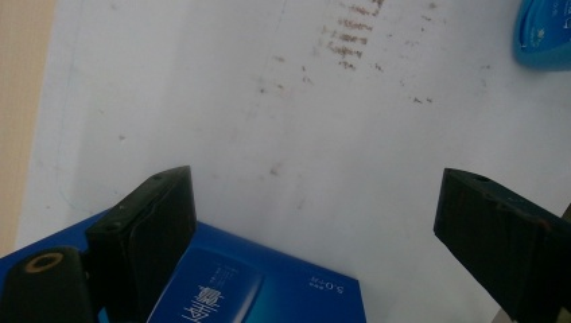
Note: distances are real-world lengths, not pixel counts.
| Euclidean the spot at 19,32–the spot at 209,167 | 23 cm. |
| Euclidean the spot at 73,222–the spot at 315,148 | 28 cm. |
| Euclidean the spot at 129,213–the spot at 505,277 | 9 cm. |
